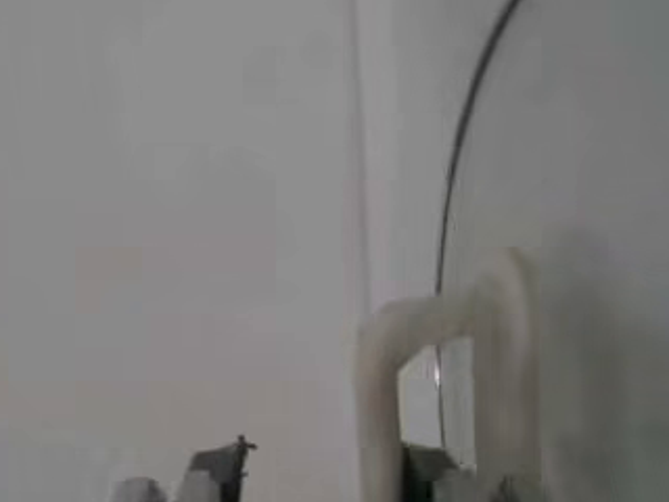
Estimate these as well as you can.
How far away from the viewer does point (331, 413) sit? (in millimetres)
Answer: The distance from the camera to point (331, 413) is 544 millimetres.
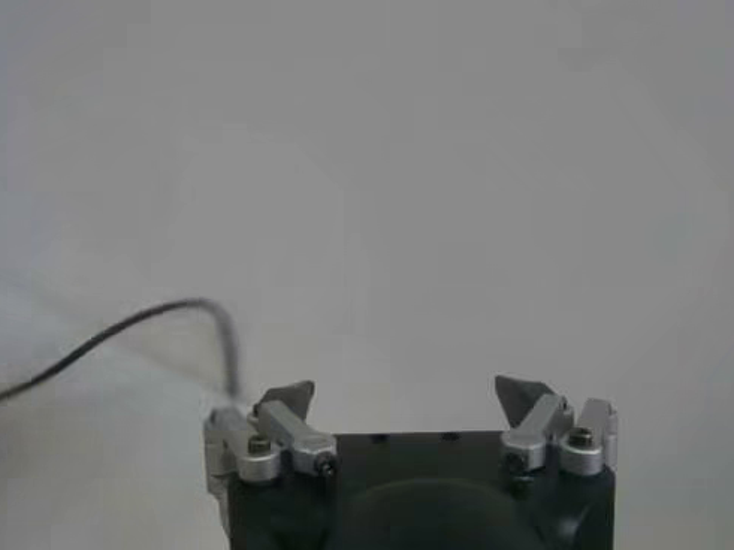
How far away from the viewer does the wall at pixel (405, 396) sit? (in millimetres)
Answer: The distance from the camera to the wall at pixel (405, 396) is 410 millimetres.
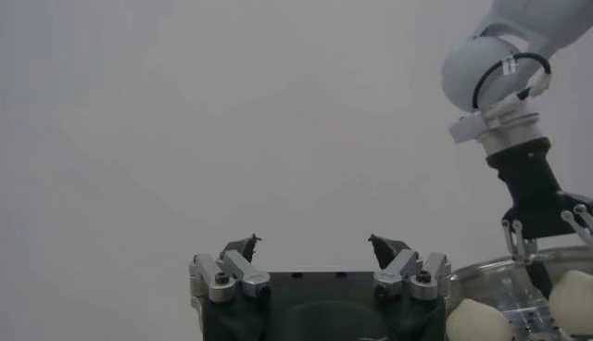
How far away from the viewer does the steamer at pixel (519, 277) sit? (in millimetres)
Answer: The distance from the camera to the steamer at pixel (519, 277) is 430 millimetres.
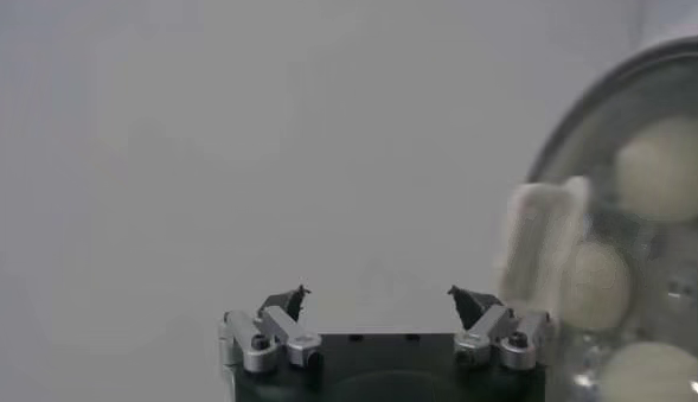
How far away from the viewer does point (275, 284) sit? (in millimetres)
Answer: The distance from the camera to point (275, 284) is 526 millimetres.
